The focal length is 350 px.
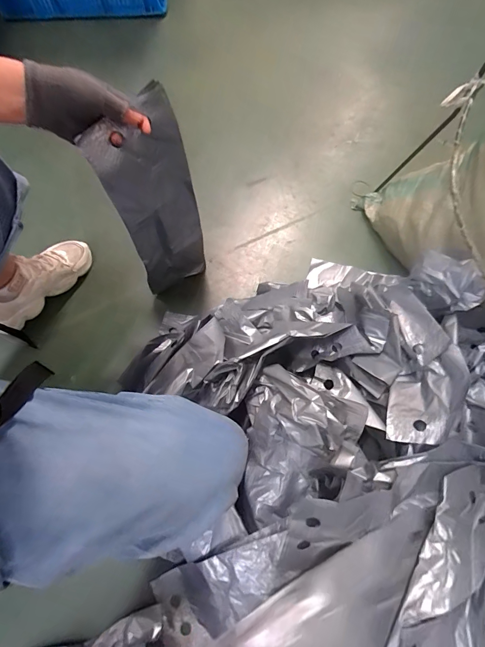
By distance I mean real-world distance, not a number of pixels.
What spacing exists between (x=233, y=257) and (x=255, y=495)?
0.537m

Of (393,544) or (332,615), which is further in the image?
(393,544)

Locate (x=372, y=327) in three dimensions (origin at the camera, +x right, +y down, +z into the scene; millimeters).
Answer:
(248, 8, 674)

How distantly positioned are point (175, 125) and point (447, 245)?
541mm

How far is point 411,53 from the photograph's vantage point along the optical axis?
1176 millimetres

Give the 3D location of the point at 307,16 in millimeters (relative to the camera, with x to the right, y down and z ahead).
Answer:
(268, -1270, 1461)

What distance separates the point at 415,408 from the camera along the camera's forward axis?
0.580 m

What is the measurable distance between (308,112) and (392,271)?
2.104 feet

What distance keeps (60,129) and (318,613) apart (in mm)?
694

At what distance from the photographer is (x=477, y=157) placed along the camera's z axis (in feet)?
2.032

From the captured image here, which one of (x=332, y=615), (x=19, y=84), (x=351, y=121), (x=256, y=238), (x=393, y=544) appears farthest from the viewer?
(x=351, y=121)

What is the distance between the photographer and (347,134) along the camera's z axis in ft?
3.373

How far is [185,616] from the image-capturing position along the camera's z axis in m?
0.632

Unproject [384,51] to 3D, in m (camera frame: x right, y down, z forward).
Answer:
(0.474, -0.910, 1.182)

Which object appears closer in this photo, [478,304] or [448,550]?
[448,550]

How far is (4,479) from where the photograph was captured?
0.411 metres

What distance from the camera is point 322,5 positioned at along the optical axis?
1.433 metres

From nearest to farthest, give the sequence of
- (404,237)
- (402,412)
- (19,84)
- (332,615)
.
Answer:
(19,84) → (332,615) → (402,412) → (404,237)

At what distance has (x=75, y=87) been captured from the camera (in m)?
0.401

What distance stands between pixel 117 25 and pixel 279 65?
1.882ft

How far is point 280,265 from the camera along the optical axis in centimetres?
87.4

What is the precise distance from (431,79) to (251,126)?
0.592 meters

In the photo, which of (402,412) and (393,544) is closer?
(393,544)
